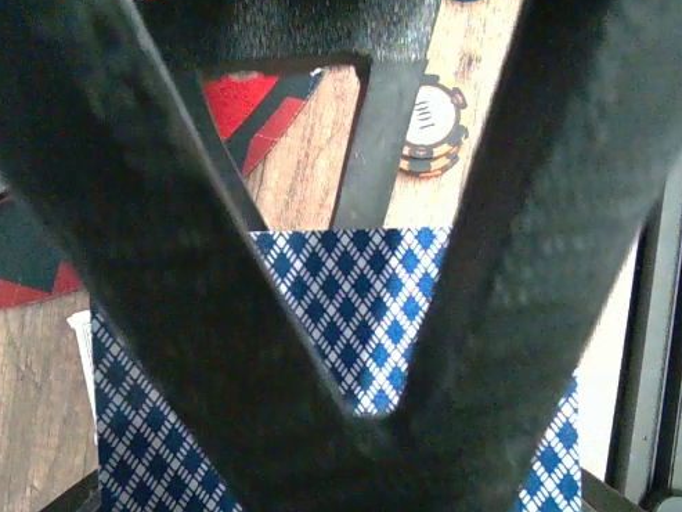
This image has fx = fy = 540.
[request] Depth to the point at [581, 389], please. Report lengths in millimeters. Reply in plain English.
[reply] From the viewpoint of this photo, the point at [581, 389] is 242 mm away.
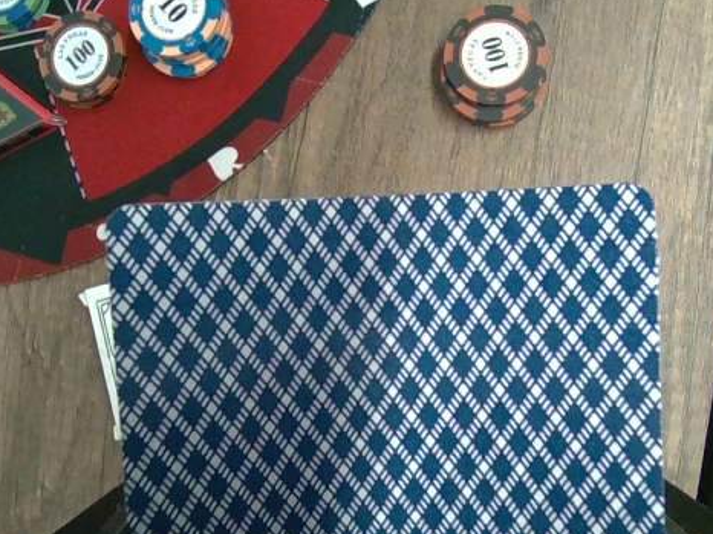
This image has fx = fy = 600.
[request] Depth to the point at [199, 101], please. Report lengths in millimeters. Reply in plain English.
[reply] From the viewpoint of this photo, the point at [199, 101] is 265 mm away.
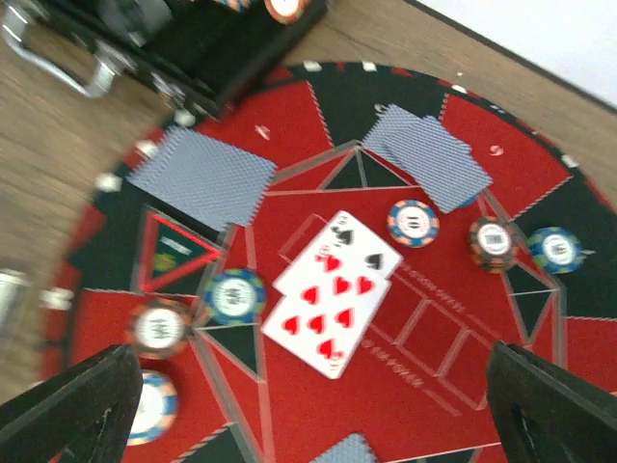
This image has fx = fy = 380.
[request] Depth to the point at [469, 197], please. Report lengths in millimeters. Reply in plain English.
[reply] From the viewpoint of this photo, the point at [469, 197] is 324 mm away.
